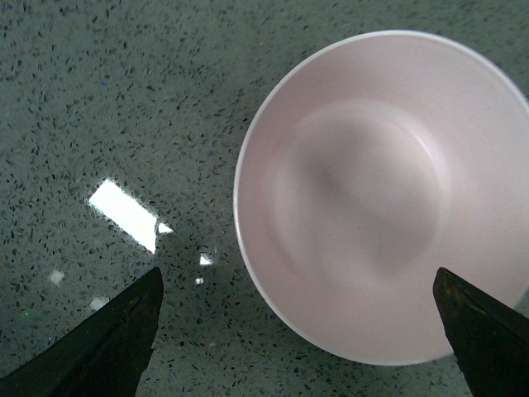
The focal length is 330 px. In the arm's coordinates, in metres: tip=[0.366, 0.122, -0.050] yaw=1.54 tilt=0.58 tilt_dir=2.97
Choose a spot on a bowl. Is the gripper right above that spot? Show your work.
Bowl: at (383, 171)
Spot straight below the gripper: (271, 257)
Gap right in the picture: about 0.056 m
Gap up in the picture: about 0.042 m
Picture right, in the arm's axes = (cos(yaw), sin(yaw)) = (cos(1.54), sin(1.54)) = (0.031, 1.000)
Picture up, in the arm's axes = (-sin(yaw), cos(yaw)) = (-1.000, 0.031)
Move = gap right * picture right + gap up * picture up = 0.056 * (0.031, 1.000) + 0.042 * (-1.000, 0.031) = (-0.040, 0.057) m
Goal = tip + move = (0.366, 0.122) + (-0.040, 0.057) = (0.326, 0.179) m
Distance to move = sqrt((-0.040)^2 + 0.057^2) = 0.070 m
Lined up (within 0.02 m)? 0.070 >= 0.02, so no
